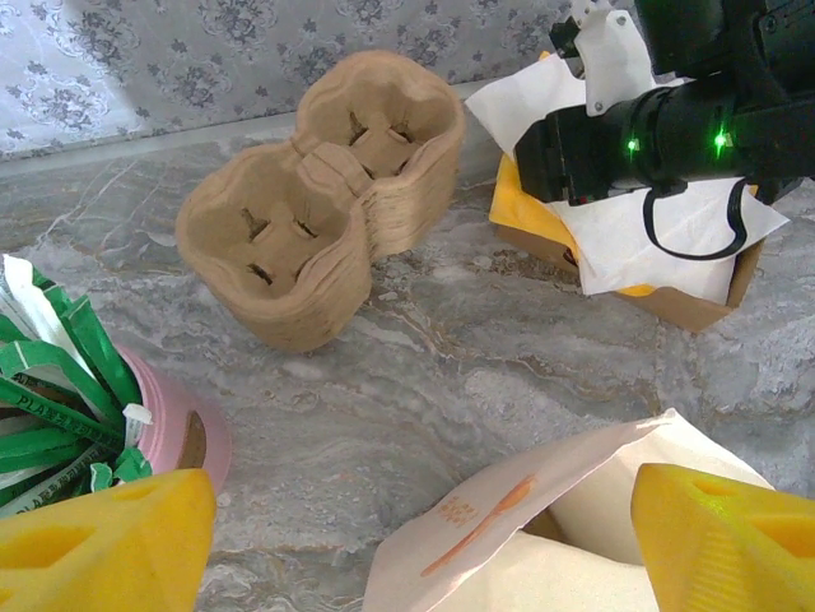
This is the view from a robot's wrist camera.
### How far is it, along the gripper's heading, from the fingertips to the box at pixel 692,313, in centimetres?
31.4cm

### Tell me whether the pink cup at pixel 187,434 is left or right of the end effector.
left

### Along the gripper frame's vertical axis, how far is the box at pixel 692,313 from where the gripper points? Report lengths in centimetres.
11.6cm down

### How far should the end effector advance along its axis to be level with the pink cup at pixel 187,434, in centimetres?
16.4cm

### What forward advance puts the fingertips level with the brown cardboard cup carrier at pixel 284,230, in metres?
0.277m

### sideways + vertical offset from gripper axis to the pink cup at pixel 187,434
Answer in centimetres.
13.8cm left, 12.4cm down

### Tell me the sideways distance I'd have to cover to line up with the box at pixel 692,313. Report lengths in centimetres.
23.3cm right

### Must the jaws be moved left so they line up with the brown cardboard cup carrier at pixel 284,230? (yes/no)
yes

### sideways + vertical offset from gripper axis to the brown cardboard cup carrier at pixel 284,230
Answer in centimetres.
9.7cm left, 3.3cm down

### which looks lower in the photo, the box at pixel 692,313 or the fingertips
the fingertips

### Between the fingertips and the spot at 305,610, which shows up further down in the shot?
the spot at 305,610

